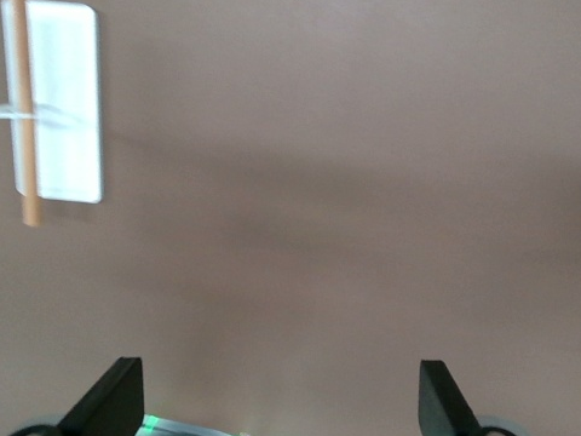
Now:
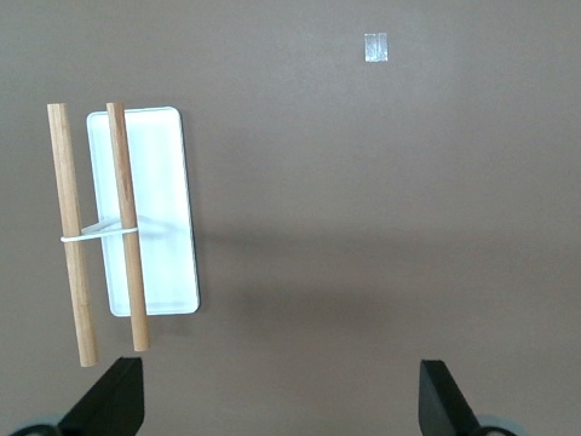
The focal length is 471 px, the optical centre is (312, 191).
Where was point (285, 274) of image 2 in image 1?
[181, 180]
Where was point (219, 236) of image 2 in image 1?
[127, 136]
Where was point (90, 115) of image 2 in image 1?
[2, 0]
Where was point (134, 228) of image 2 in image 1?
[30, 114]
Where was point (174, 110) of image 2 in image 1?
[90, 9]
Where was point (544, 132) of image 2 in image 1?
[432, 87]
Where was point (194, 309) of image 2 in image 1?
[96, 199]
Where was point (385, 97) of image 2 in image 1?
[291, 29]
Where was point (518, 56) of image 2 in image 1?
[421, 10]
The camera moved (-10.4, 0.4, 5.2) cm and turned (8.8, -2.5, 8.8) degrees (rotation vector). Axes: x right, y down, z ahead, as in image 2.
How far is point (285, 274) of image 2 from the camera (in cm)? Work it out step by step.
In image 1: (181, 180)
Lens distortion: small
Without the rotation = (181, 180) rotated by (-8.8, 2.5, -8.8) degrees = (207, 271)
Parallax in x = 207 - 285 = -78 px
Pixels from centre = 207 - 312 = -105 px
Depth = (focal length * move right - pixels from centre * move ahead) / parallax = (471 * (-10.4) - (-105) * 5.2) / (-78) = (-4898.4 - (-546)) / (-78) = -4352.4 / (-78) = 55.8 cm
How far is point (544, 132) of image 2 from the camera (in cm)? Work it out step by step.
In image 1: (432, 87)
Lens distortion: small
Without the rotation = (432, 87) rotated by (-8.8, 2.5, -8.8) degrees = (439, 142)
Parallax in x = 439 - 544 = -105 px
Pixels from centre = 439 - 312 = 127 px
Depth = (focal length * move right - pixels from centre * move ahead) / parallax = (471 * (-10.4) - 127 * 5.2) / (-105) = (-4898.4 - 660.4) / (-105) = -5558.8 / (-105) = 52.9 cm
